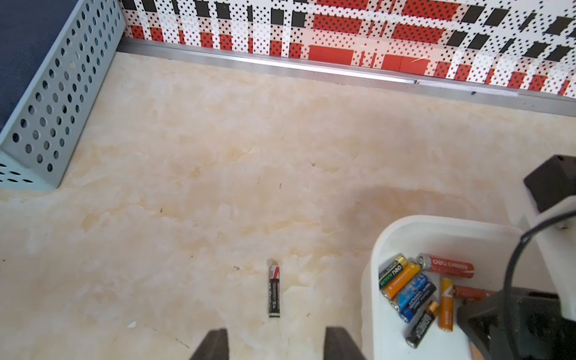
Camera distance of point (542, 66)? In m, please. Leave out the unit.
=> 0.437
What depth does the camera see point (97, 158) at? In m, please. Leave out the unit.
=> 0.309
How far does the camera sit from point (305, 198)? In m, please. Leave out the unit.
=> 0.308
In this picture, how far from the camera is point (46, 177)? In m, please. Leave out the unit.
=> 0.268
Could you estimate how far point (239, 69) is from the camera? In m, please. Leave out the unit.
=> 0.411
For the log: distance between point (97, 158) and point (239, 69)? In m, please. Leave out the unit.
=> 0.223
how far away is point (410, 267) from the camera in this shot
In m, please. Leave out the unit.
=> 0.270
